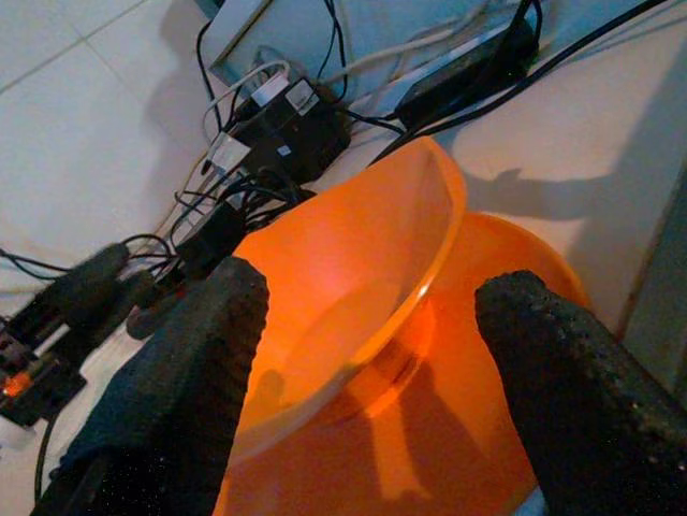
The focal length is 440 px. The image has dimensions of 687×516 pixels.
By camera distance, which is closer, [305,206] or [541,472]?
[541,472]

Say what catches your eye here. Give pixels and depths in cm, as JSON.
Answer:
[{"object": "bowl", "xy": [344, 280], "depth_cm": 28.0}]

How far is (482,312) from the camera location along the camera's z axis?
0.101m

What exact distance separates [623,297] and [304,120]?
1.529 ft

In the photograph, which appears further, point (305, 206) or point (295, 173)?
point (295, 173)

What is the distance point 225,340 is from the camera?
0.249 feet

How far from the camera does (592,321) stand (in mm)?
72

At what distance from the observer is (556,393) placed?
7.1cm

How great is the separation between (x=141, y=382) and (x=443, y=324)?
164 mm

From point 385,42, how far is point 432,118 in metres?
0.132

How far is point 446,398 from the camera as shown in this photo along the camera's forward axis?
0.179m

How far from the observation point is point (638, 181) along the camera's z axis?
0.684ft

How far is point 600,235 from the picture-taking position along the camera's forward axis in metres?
0.198

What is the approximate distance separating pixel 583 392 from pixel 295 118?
21.16 inches

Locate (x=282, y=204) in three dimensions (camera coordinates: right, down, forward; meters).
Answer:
(-0.075, -0.055, 0.524)

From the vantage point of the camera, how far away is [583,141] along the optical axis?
10.22 inches

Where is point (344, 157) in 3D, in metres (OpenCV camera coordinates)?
(-0.001, -0.122, 0.568)

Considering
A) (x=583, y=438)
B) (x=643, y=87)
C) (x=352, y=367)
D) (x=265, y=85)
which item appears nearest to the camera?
(x=583, y=438)
